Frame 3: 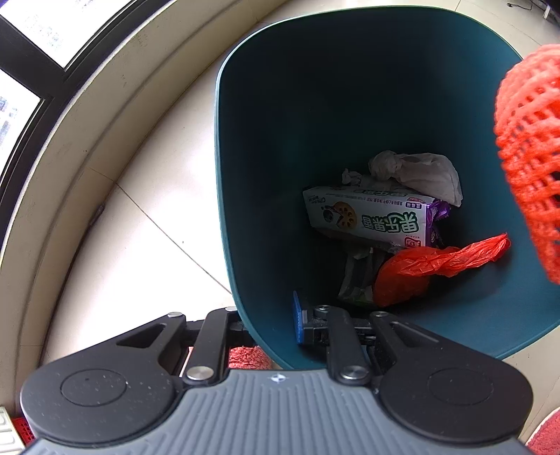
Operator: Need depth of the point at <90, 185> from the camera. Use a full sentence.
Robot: From where the picture was taken, the point at <90, 185> is about 47.2 cm away.
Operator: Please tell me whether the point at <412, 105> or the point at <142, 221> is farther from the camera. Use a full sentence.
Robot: Of the point at <412, 105> and the point at <142, 221>, the camera is farther from the point at <142, 221>.
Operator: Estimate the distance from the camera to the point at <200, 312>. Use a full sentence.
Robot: The image puts the point at <200, 312> at a depth of 38.1 cm.
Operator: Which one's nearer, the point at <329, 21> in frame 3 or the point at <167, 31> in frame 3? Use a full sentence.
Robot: For the point at <329, 21> in frame 3 versus the point at <167, 31> in frame 3, closer to the camera is the point at <329, 21> in frame 3.
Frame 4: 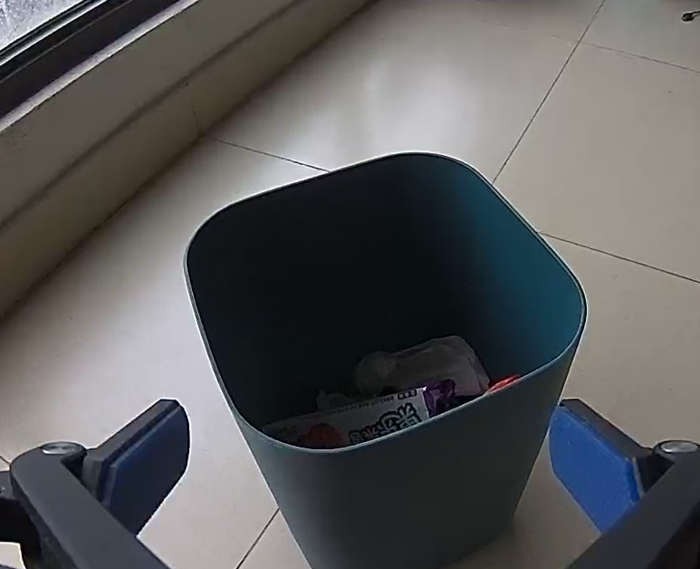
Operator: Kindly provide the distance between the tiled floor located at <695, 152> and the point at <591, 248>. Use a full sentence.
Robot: The Euclidean distance from the tiled floor located at <695, 152> to the point at <591, 248> measures 31.5 cm.
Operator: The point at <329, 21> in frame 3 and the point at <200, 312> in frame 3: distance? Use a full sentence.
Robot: The point at <329, 21> in frame 3 and the point at <200, 312> in frame 3 are 39.9 cm apart.
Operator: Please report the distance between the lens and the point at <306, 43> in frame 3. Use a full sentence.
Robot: Looking through the camera, the point at <306, 43> in frame 3 is about 15.8 cm away.
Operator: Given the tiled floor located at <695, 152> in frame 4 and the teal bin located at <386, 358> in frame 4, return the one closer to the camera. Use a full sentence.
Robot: Of the tiled floor located at <695, 152> in frame 4 and the teal bin located at <386, 358> in frame 4, the lower depth value goes to the teal bin.
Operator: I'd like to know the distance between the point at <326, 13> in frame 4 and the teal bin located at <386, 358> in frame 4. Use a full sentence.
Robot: The actual distance between the point at <326, 13> in frame 4 and the teal bin located at <386, 358> in frame 4 is close to 89.9 cm.
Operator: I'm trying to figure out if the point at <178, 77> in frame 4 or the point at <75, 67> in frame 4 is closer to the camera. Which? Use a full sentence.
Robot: Weighing the point at <178, 77> in frame 4 against the point at <75, 67> in frame 4 for camera distance, the nearer is the point at <75, 67> in frame 4.
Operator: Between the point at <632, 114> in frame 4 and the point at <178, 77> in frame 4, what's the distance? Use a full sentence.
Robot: Taking depth into account, the point at <632, 114> in frame 4 and the point at <178, 77> in frame 4 are 74.1 cm apart.
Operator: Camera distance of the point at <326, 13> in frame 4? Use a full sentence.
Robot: The camera sees the point at <326, 13> in frame 4 at a depth of 128.9 cm.
